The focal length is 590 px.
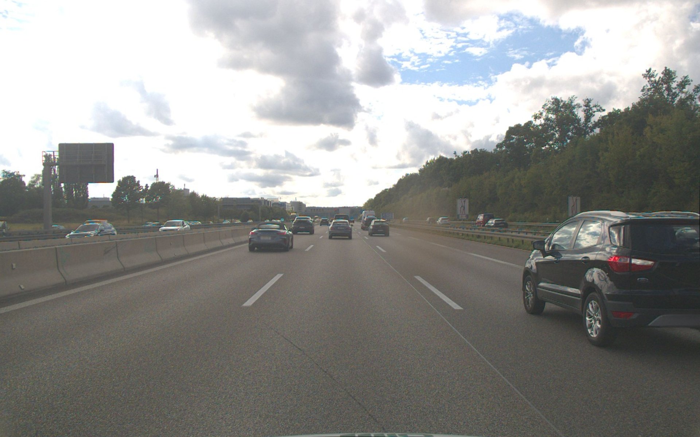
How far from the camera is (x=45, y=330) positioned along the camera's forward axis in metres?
7.88

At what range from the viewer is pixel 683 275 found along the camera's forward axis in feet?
19.4

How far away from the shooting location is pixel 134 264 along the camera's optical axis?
57.4 feet

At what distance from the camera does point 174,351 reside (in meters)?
6.71

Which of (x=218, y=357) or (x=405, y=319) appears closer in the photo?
(x=218, y=357)

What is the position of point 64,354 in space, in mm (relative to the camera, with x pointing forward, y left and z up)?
(6634, 3285, -1496)

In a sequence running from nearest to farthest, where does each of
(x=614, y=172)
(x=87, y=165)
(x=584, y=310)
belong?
(x=584, y=310) < (x=87, y=165) < (x=614, y=172)

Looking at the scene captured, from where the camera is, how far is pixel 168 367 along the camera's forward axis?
6.03 m

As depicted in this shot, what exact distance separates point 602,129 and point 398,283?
67.7m

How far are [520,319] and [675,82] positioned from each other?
7092cm

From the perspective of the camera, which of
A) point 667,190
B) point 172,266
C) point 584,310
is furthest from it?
point 667,190

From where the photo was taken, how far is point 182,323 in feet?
28.2

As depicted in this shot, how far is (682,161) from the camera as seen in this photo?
1850 inches

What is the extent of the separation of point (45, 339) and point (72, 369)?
1.77m

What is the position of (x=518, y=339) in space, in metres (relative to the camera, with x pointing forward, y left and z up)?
(7.69, -2.13, -1.56)

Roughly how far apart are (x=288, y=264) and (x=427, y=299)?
9.12 meters

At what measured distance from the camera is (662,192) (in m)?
47.1

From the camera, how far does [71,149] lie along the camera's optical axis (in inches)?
2143

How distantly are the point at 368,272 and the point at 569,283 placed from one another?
9.08 meters

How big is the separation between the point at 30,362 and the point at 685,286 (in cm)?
681

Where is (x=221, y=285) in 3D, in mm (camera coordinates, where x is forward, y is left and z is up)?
(13451, 3067, -1542)

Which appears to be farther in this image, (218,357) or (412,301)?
(412,301)

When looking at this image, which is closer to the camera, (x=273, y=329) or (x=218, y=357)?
(x=218, y=357)
